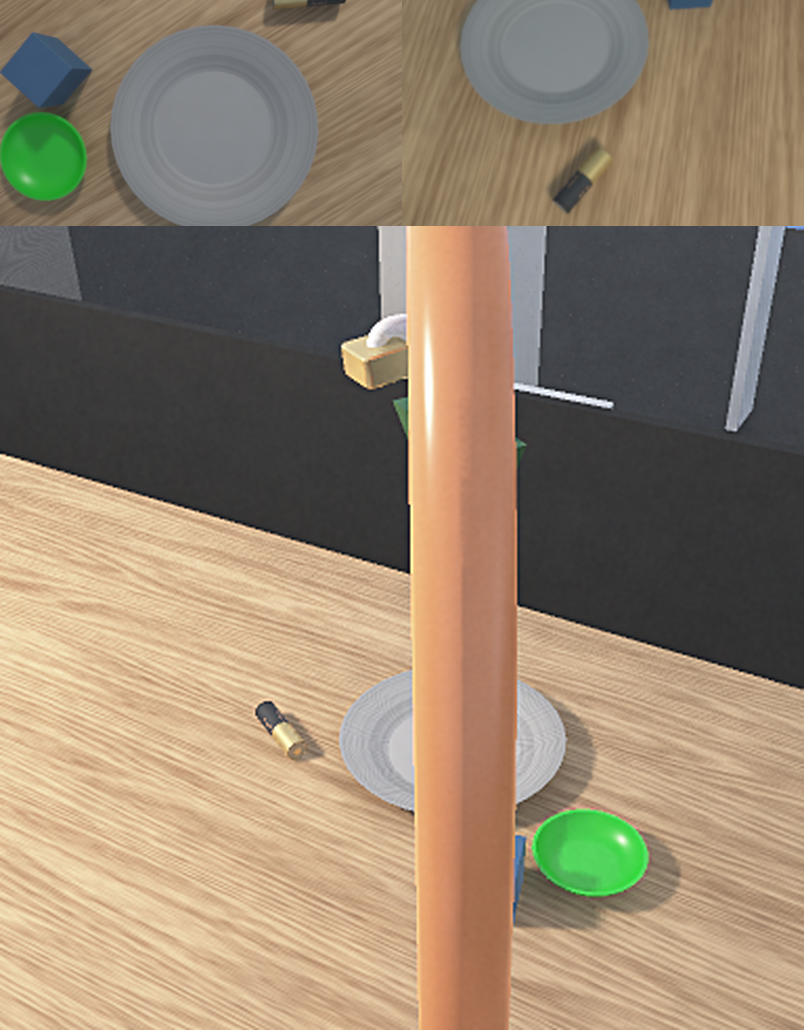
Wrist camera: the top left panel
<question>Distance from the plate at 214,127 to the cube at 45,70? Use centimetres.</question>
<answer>17.4 cm</answer>
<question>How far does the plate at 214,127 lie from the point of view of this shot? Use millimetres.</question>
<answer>375 mm</answer>
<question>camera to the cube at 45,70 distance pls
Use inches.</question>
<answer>13.2 in</answer>
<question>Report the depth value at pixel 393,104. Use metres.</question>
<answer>0.362 m</answer>
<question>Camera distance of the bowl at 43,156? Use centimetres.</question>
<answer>39.3 cm</answer>
